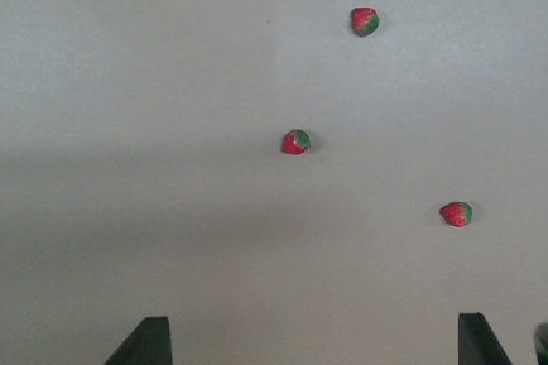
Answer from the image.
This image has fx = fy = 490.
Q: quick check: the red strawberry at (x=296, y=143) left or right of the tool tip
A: Left.
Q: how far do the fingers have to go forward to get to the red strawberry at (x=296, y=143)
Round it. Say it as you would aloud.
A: Seventeen inches.
